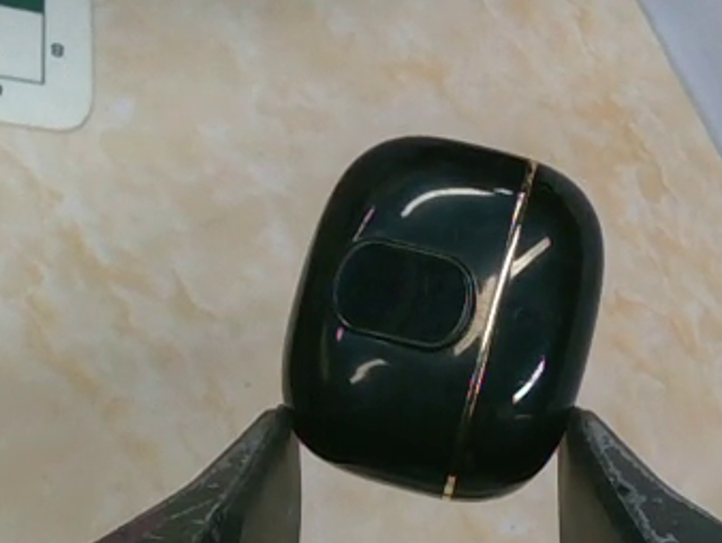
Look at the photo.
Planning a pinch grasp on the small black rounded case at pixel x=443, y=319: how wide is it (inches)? 1.7 in wide.
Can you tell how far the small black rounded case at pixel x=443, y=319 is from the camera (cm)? It's about 13.0 cm away.
